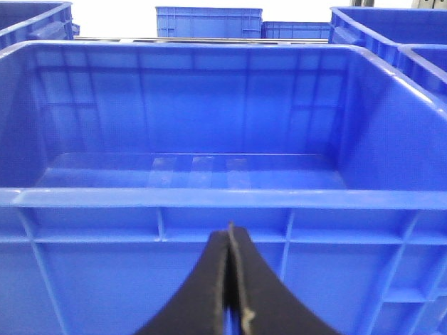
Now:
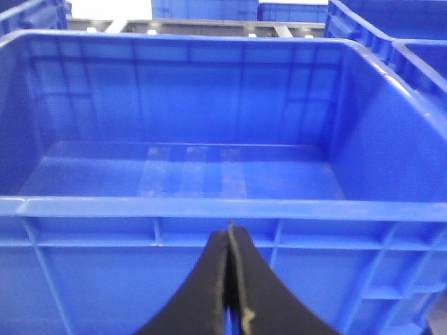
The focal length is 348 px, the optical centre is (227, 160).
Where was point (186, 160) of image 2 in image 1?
[191, 169]
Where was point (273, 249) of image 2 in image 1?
[285, 244]
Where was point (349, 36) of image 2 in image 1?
[354, 44]
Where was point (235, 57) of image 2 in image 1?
[240, 64]
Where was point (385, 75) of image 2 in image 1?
[393, 76]
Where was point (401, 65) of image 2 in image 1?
[408, 68]
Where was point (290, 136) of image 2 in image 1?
[297, 145]
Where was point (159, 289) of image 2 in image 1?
[164, 292]
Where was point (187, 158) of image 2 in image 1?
[193, 167]
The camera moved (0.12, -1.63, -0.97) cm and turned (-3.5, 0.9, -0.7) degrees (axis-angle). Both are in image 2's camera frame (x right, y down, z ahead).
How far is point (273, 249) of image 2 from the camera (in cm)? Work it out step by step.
Same point in image 1: (285, 244)
Lens distortion: small
Corrected for the turn = (285, 244) rotated by (3.5, -0.9, 0.7) degrees = (278, 222)
Disparity in y = 222 − 249 = -27 px
Pixels from centre = 222 − 160 = 62 px
Depth = (focal length × move down − pixels from centre × move ahead) / disparity = (348 × (-1.63) − 62 × (-0.97)) / (-27) = (-567.24 − (-60.14)) / (-27) = -507.1 / (-27) = 18.8 cm
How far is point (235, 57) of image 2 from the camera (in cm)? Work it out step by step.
Same point in image 1: (240, 64)
Lens distortion: small
Corrected for the turn = (240, 64) rotated by (3.5, -0.9, 0.7) degrees = (236, 41)
Disparity in y = 41 − 57 = -16 px
Pixels from centre = 41 − 160 = -119 px
Depth = (focal length × move down − pixels from centre × move ahead) / disparity = (348 × (-1.63) − (-119) × (-0.97)) / (-16) = (-567.24 − 115.43) / (-16) = -682.67 / (-16) = 42.7 cm
